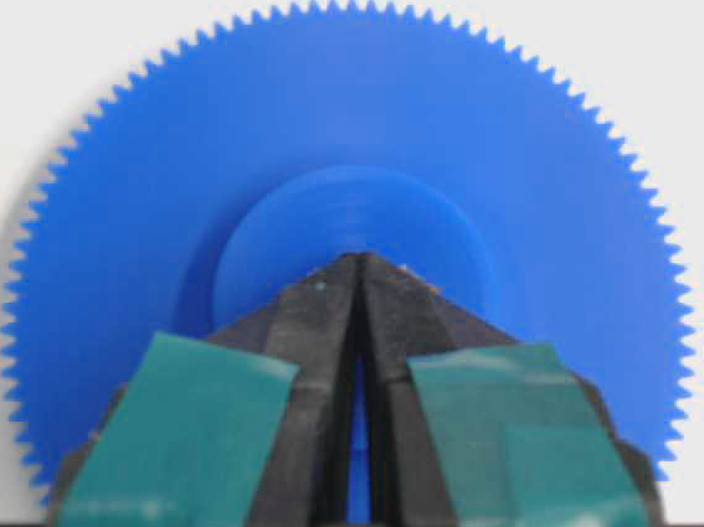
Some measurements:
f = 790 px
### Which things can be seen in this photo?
A blue gear with a raised round center, two black and teal gripper fingers, and a pale surface.

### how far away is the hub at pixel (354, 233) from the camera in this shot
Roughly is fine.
Around 15 centimeters

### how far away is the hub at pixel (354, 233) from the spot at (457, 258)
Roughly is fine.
Around 2 centimeters

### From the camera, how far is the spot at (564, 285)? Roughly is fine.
Around 15 centimeters

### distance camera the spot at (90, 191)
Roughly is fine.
Around 15 centimeters

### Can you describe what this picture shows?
Two dark gripper fingers with teal patches meet over the raised center of a blue toothed wheel on a whitish surface.

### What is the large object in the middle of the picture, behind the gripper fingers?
A blue toothed gear.

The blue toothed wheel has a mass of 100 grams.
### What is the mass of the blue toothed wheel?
Its mass is 100 grams.

